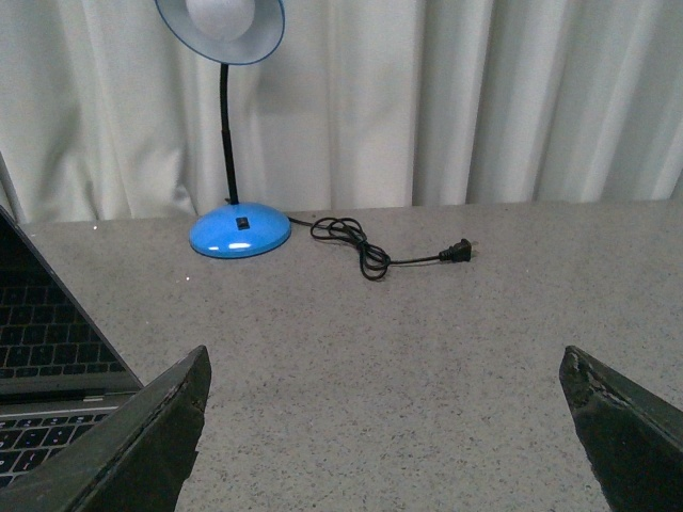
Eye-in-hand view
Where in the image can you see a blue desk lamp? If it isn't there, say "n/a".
[237, 228]
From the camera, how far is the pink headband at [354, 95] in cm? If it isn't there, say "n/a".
n/a
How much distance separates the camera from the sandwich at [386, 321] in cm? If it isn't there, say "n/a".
n/a
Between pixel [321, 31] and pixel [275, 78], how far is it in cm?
8.7 cm.
